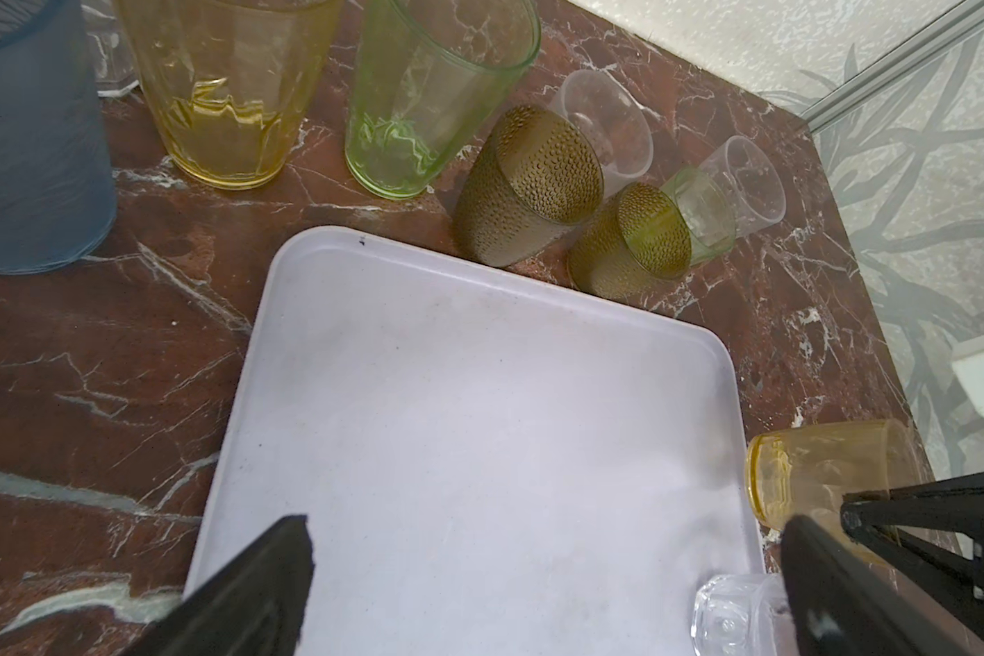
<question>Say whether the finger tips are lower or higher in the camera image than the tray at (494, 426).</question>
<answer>Lower.</answer>
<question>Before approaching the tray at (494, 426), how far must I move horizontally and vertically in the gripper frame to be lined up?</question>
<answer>3.5 cm left; 12.9 cm down.</answer>
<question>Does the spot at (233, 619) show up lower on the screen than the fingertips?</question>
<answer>Yes.</answer>
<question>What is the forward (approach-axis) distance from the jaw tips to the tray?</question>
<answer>16.7 cm.</answer>
